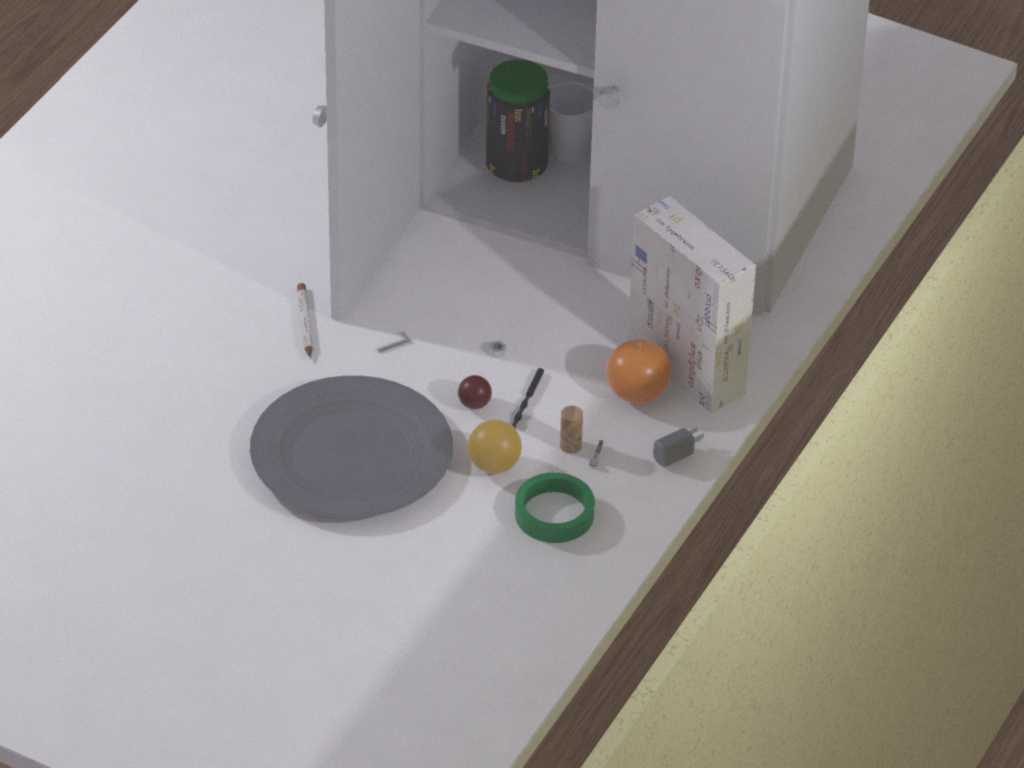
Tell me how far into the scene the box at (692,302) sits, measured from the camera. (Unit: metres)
4.81 m.
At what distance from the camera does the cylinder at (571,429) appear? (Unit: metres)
4.80 m.
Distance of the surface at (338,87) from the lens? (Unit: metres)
4.74 m.
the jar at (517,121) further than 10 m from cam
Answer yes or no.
No.
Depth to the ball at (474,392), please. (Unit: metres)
4.86 m.
